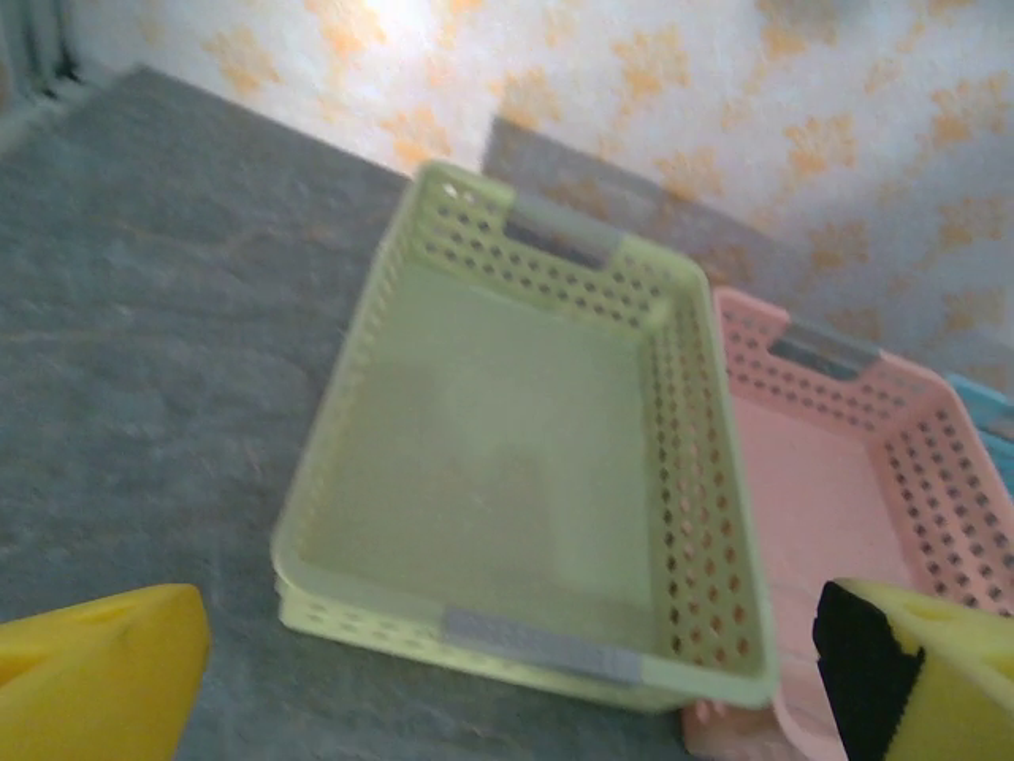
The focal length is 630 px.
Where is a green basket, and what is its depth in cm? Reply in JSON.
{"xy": [515, 508], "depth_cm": 35.5}
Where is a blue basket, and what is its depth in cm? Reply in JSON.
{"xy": [991, 411], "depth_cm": 49.3}
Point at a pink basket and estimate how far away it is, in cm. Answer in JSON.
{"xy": [875, 484], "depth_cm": 48.8}
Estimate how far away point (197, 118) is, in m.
0.475
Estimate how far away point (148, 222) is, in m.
0.393
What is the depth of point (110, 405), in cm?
31.2
